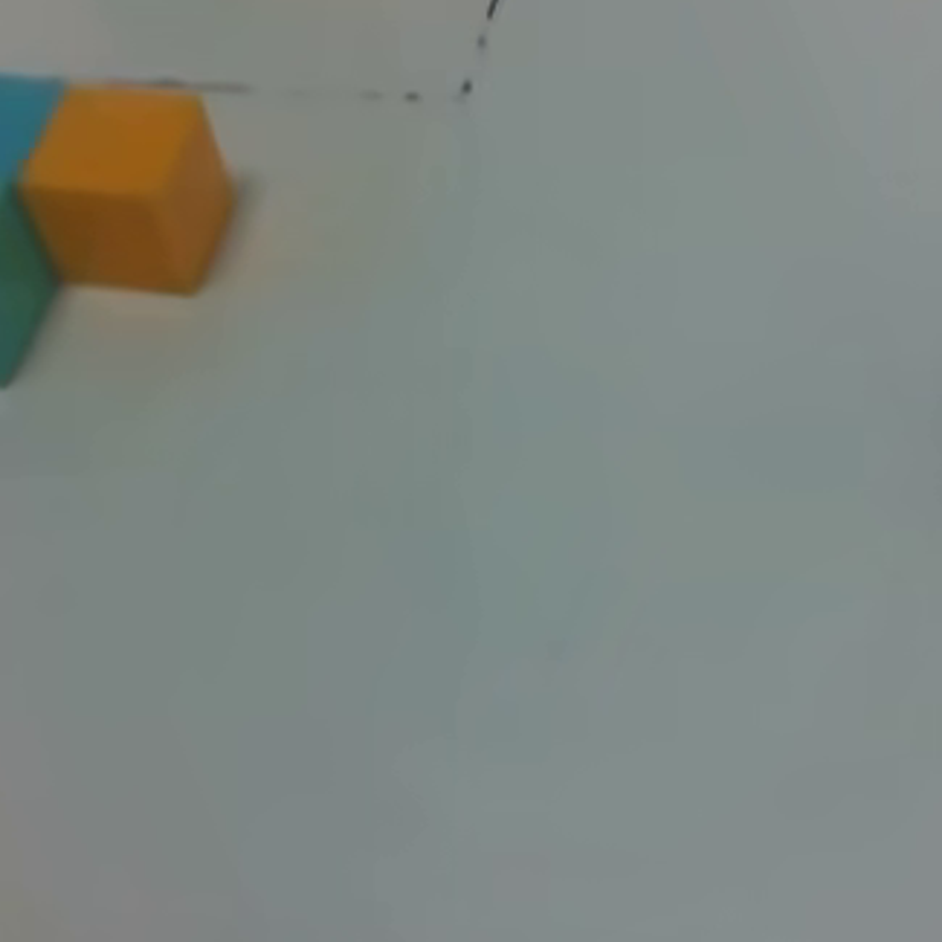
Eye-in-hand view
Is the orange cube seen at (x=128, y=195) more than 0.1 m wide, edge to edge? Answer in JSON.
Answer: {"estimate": false}
